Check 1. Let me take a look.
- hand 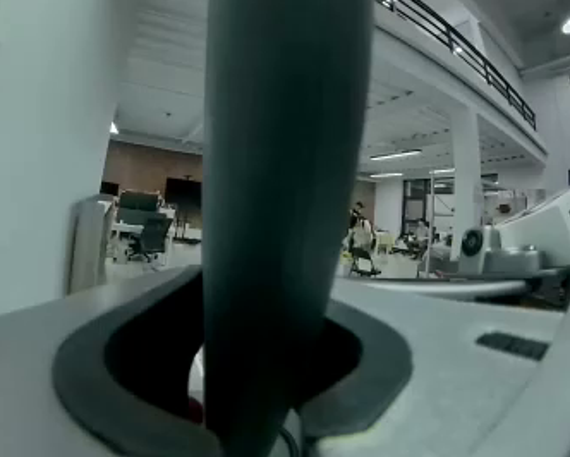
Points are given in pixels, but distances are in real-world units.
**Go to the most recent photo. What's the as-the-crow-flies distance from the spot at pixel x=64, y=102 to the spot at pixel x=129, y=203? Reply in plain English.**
The real-world distance between the spot at pixel x=64, y=102 and the spot at pixel x=129, y=203 is approximately 3.4 metres.

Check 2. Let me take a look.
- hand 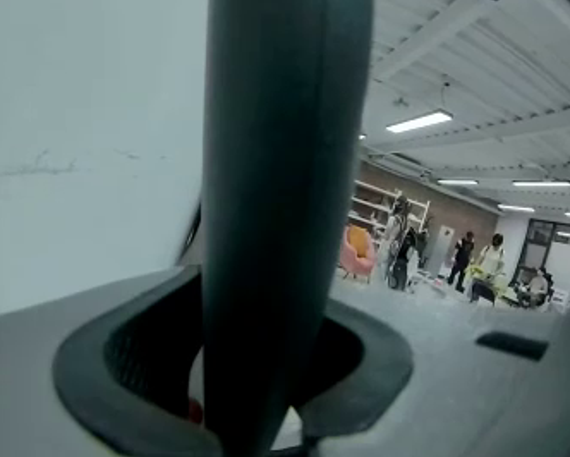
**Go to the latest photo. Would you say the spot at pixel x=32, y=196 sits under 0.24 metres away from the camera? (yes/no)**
yes

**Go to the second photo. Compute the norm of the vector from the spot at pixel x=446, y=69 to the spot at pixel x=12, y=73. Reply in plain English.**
The spot at pixel x=446, y=69 and the spot at pixel x=12, y=73 sit about 3.2 metres from each other.

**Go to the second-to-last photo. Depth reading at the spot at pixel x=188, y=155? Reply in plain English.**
Seen from the camera, the spot at pixel x=188, y=155 lies at a depth of 5.2 metres.

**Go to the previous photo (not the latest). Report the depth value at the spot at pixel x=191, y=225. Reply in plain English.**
Seen from the camera, the spot at pixel x=191, y=225 lies at a depth of 5.6 metres.

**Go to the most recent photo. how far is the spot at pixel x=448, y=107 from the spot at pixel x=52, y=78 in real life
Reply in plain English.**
Straight-line distance, the spot at pixel x=52, y=78 to the spot at pixel x=448, y=107: 4.0 metres.

